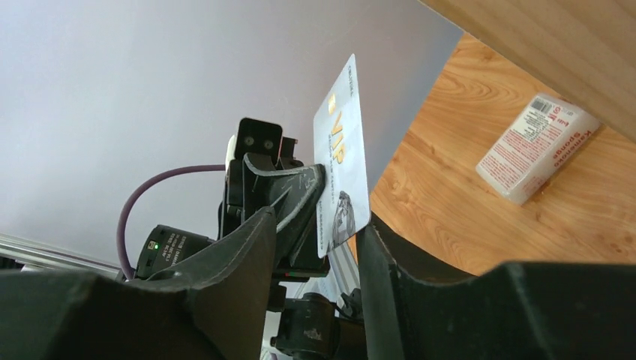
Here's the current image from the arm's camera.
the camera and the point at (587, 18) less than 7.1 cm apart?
nope

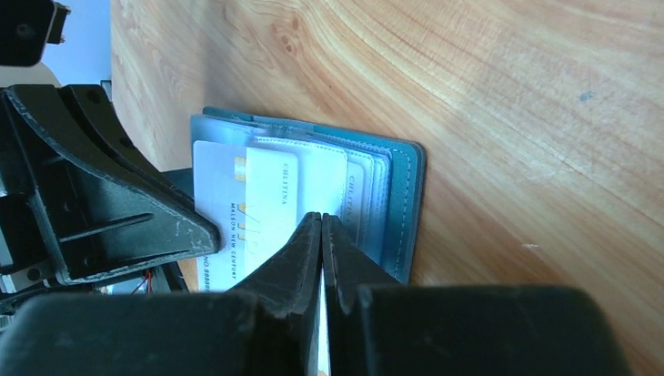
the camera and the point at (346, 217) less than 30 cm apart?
yep

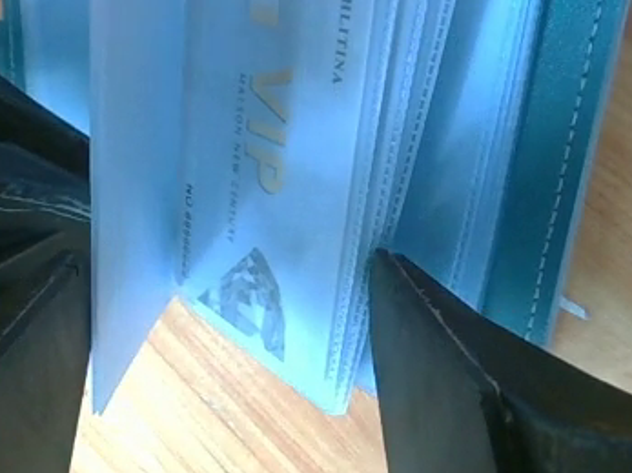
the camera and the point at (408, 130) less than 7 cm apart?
nope

